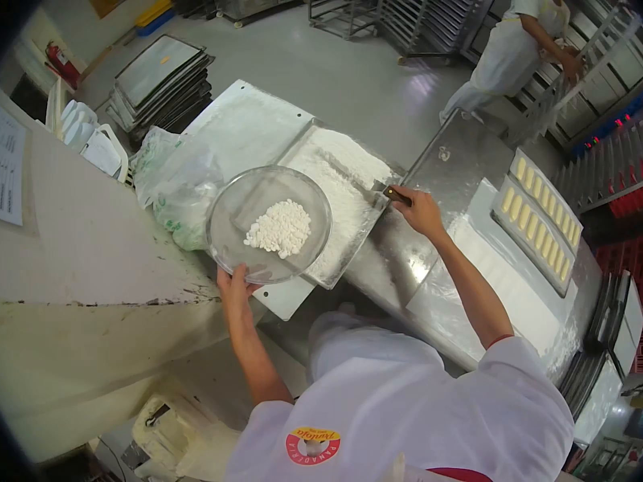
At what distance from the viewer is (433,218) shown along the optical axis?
41.5 cm

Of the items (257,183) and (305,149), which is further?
(305,149)

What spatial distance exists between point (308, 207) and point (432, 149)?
410 millimetres

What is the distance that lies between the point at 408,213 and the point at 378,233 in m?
0.134

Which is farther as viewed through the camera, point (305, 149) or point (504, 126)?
point (504, 126)

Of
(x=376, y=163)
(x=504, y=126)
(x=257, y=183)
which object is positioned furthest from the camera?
(x=504, y=126)

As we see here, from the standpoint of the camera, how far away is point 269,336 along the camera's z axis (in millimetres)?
1183

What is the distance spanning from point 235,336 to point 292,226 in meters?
0.250

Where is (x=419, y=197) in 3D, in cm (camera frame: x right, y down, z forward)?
(18.7, -8.3, 43.9)

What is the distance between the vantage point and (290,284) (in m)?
0.547

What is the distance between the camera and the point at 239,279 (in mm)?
403

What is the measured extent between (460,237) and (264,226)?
481 mm

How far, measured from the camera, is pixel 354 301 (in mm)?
1214

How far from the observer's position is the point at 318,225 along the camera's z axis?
0.515 metres

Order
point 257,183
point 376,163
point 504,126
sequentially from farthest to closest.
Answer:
point 504,126 > point 376,163 > point 257,183

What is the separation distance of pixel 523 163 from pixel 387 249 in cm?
60.0

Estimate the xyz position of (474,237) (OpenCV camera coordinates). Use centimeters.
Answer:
(40.4, -0.7, 56.4)

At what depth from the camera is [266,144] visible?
2.031 ft

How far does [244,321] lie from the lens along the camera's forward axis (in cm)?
38.1

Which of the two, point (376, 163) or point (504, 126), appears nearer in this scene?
point (376, 163)

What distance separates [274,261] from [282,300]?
0.303ft

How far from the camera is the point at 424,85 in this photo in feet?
5.696

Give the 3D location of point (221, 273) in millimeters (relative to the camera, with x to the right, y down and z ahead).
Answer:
(-181, 59, 418)
